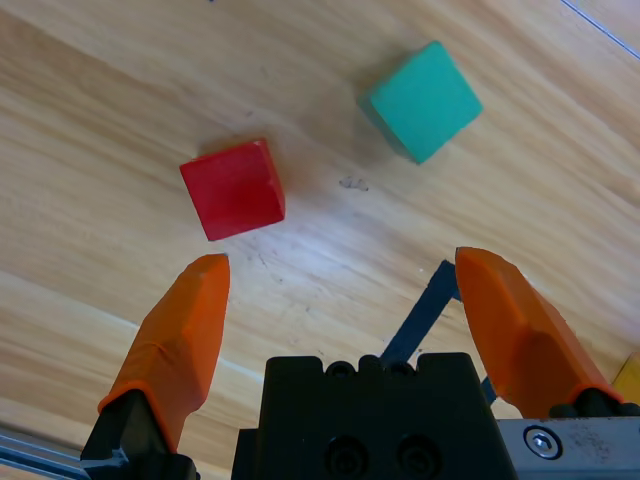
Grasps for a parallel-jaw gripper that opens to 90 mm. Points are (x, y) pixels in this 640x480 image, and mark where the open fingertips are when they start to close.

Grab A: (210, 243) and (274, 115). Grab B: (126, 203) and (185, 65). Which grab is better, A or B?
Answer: A

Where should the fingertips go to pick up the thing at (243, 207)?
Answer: [[186, 198], [295, 166]]

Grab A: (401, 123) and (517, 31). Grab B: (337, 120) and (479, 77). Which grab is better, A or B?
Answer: B

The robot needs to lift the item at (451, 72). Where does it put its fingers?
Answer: [[359, 151], [467, 63]]

